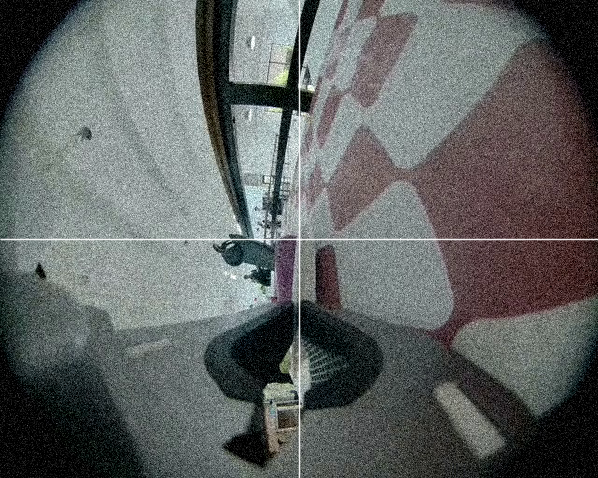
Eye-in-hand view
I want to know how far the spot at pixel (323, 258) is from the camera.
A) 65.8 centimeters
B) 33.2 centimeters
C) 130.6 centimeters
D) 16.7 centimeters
D
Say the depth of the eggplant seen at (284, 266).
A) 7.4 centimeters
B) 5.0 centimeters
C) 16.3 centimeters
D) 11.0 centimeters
C
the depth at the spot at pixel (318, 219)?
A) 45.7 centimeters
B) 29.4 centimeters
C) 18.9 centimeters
C
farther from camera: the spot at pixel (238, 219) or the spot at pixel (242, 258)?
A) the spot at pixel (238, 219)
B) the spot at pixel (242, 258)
B
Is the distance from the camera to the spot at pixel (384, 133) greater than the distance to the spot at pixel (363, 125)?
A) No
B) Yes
A
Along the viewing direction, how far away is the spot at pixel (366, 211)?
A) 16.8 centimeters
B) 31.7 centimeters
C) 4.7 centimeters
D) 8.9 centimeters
D
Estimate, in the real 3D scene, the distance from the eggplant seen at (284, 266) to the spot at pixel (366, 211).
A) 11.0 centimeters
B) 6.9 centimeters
A
